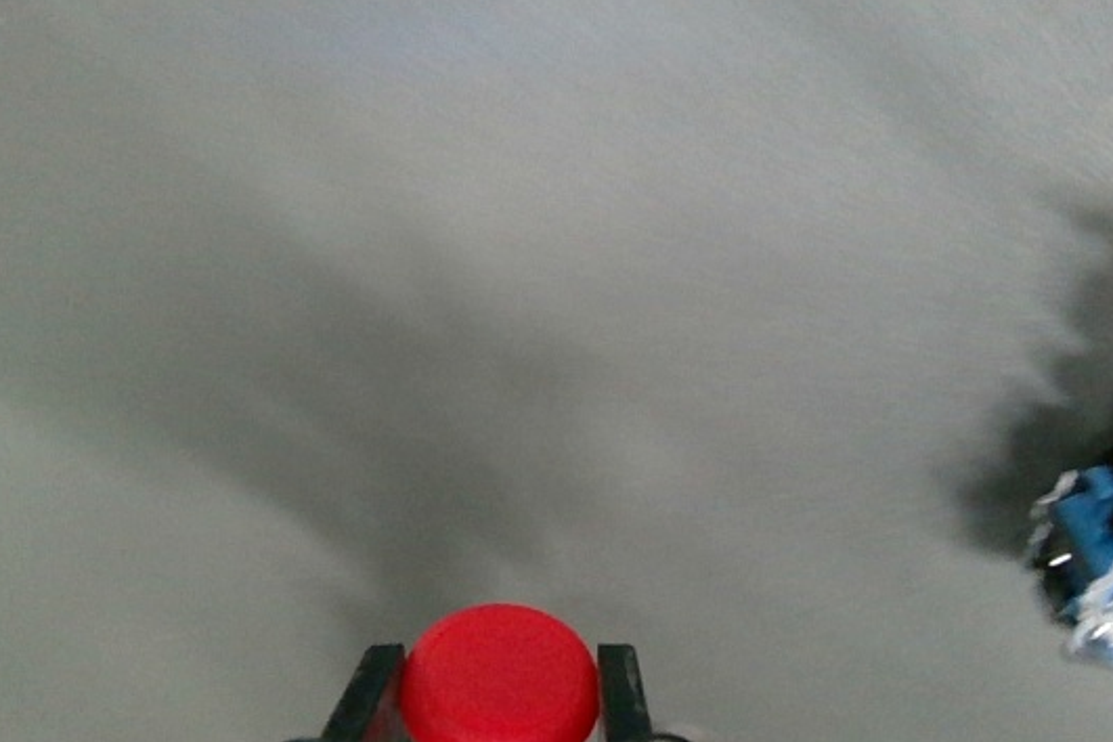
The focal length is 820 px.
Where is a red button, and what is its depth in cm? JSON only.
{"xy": [499, 688], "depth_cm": 13.5}
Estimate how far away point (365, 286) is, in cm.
17.9
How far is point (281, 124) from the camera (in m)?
0.17
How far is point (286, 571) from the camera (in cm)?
22.1
